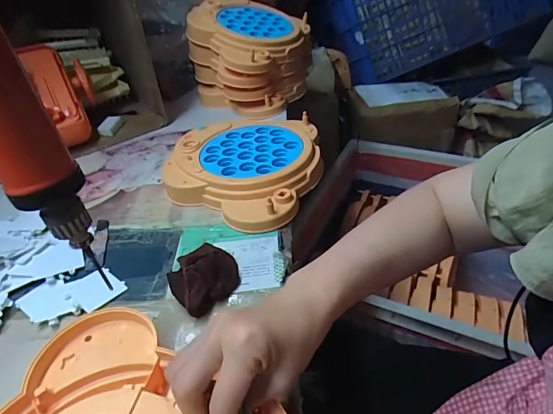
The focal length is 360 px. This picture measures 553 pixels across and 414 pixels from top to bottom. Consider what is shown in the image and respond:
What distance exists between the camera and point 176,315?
39.7 cm

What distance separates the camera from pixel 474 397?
1.402ft

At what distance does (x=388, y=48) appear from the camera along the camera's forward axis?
1480 millimetres

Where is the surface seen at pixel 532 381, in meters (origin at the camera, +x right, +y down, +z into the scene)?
(0.281, 0.192, 0.396)

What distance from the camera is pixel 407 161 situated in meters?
1.210

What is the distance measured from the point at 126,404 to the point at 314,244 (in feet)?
2.605

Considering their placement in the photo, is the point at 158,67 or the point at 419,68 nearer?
the point at 158,67

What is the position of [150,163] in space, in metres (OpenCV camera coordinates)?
(-0.234, -0.081, 0.666)

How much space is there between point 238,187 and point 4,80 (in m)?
0.335

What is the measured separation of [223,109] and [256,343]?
0.661 m

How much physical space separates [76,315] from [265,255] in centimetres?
22.6

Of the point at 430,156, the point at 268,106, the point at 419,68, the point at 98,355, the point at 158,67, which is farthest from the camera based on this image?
the point at 419,68

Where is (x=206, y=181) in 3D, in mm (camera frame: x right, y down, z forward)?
(-103, -38, 531)

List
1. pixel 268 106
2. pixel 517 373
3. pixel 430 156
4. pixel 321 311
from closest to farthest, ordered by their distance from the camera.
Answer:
pixel 321 311 < pixel 517 373 < pixel 268 106 < pixel 430 156

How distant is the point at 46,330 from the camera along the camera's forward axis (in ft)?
1.309

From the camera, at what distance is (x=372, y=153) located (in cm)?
117.7

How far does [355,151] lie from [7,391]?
1022 millimetres

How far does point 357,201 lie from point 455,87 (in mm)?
755

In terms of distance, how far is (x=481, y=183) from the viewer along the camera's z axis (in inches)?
12.40

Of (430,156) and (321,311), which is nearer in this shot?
(321,311)

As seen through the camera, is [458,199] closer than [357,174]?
Yes

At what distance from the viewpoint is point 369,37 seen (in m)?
1.435

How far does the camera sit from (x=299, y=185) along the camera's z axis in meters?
0.527
